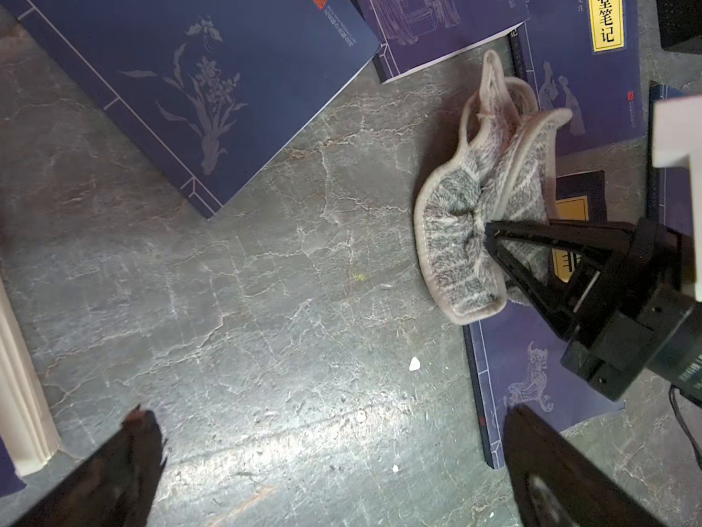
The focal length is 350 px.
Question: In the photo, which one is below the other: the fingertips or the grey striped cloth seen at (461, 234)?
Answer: The fingertips.

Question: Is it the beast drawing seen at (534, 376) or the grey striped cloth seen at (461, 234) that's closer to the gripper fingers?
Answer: The grey striped cloth.

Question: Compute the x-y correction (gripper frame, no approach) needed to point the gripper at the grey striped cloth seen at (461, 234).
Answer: Right: 88 mm, down: 26 mm.

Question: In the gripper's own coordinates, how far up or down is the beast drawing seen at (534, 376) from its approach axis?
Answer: Down: 132 mm.

